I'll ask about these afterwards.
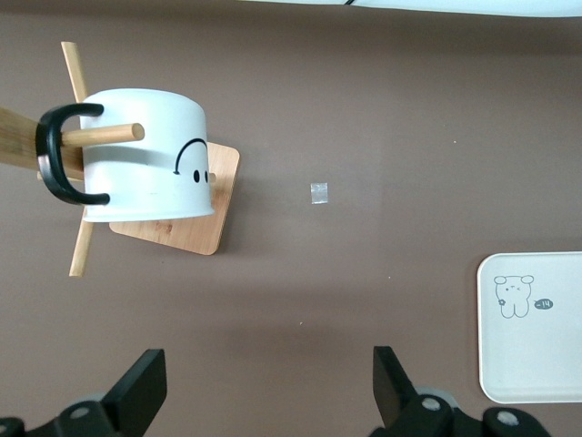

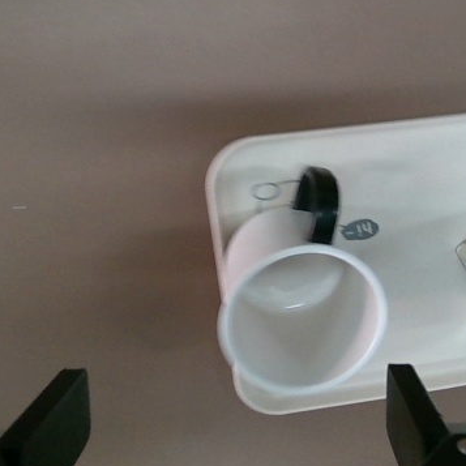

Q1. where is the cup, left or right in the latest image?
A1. right

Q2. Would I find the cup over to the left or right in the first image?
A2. left

